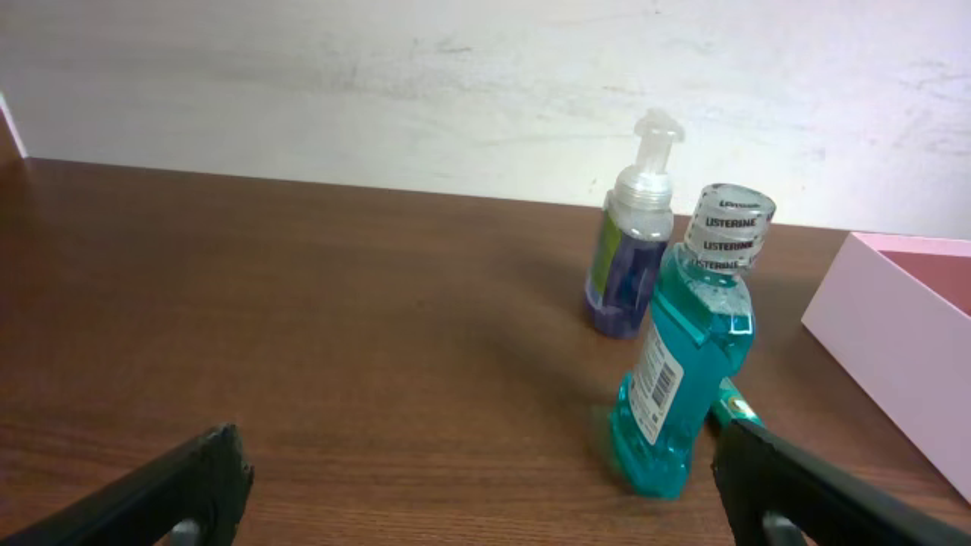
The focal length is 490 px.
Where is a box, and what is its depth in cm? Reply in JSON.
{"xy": [888, 313], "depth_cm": 35.9}
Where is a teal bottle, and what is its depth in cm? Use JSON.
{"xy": [703, 317], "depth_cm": 22.3}
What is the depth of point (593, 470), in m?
0.29
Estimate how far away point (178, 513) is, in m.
0.07
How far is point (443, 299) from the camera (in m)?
0.43
